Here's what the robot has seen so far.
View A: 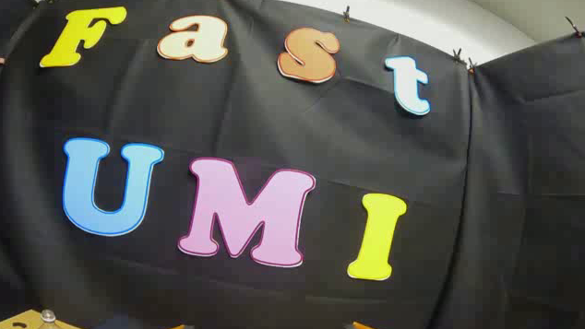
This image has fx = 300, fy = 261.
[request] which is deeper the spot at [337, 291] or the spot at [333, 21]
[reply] spot at [333, 21]
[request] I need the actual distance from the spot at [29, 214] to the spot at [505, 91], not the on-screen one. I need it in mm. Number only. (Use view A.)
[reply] 1684
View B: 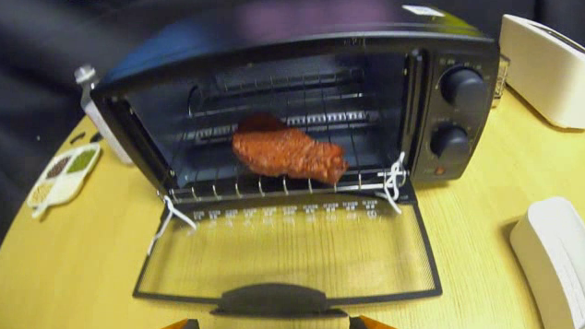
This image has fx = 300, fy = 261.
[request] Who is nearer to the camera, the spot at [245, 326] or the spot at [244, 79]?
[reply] spot at [245, 326]
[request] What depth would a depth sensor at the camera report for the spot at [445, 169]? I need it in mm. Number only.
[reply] 262
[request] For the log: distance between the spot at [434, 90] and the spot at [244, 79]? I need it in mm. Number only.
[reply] 313
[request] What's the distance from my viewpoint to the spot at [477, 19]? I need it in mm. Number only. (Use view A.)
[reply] 1265
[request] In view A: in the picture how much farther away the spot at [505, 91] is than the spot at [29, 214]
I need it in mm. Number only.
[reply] 285
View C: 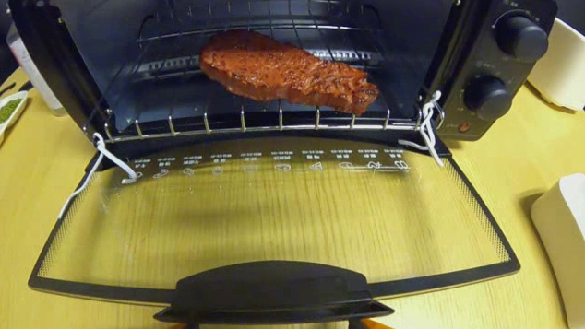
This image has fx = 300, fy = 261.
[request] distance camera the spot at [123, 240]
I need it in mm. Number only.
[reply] 184
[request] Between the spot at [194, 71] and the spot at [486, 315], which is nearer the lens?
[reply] spot at [486, 315]
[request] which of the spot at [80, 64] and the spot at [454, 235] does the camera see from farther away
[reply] spot at [454, 235]
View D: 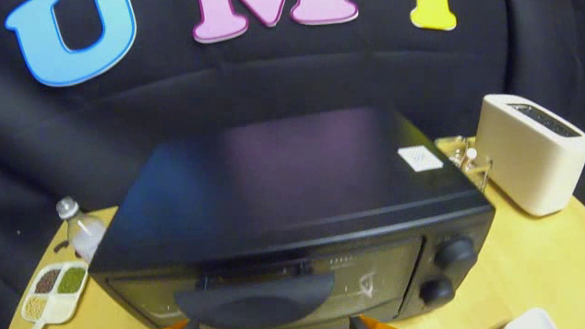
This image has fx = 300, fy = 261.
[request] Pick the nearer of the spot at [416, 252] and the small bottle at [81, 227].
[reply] spot at [416, 252]
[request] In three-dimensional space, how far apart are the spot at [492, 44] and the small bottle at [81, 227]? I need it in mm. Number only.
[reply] 1115
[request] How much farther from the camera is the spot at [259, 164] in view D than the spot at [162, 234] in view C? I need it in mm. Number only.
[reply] 74
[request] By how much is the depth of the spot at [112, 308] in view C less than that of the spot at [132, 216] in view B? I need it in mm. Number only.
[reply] 190
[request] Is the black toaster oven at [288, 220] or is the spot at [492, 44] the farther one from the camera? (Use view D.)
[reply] spot at [492, 44]
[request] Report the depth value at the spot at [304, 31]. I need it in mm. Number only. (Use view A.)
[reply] 944
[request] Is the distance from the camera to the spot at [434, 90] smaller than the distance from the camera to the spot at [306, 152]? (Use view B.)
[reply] Yes.
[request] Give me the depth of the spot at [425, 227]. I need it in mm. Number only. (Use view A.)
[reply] 892
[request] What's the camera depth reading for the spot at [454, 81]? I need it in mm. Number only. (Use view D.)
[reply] 743
